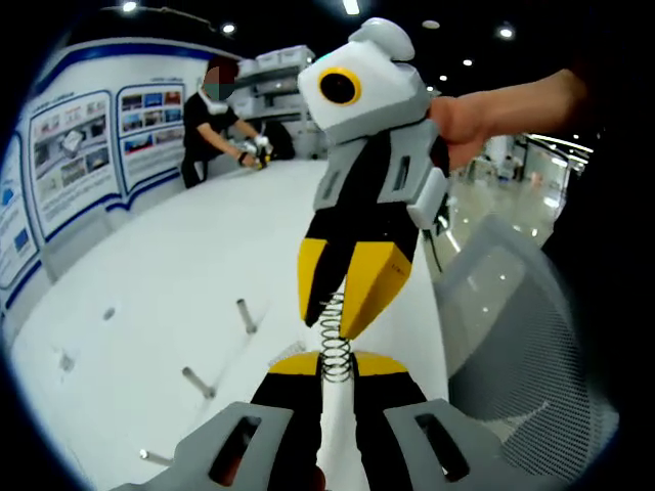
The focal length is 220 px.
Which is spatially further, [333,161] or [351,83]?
[333,161]

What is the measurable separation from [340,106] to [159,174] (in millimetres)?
2532

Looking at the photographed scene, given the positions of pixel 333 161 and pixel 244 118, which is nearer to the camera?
pixel 333 161

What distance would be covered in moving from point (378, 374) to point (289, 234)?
0.475m

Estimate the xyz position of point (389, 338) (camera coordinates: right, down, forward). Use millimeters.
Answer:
(79, 118, 270)

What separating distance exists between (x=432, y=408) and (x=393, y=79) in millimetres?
150

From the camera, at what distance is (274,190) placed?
2.877 ft

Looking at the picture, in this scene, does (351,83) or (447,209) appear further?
(447,209)

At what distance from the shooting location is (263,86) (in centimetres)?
292.9

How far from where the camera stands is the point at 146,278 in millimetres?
361

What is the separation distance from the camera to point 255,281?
14.72 inches

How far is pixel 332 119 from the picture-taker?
0.416 feet

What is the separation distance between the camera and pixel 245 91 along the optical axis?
8.373 feet

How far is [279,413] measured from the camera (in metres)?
0.052

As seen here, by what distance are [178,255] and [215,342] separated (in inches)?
12.33

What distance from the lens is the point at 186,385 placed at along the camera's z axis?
19.0cm

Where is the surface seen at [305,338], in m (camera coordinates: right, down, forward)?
(-0.035, 0.118, 0.274)

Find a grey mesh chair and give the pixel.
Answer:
(522, 338)
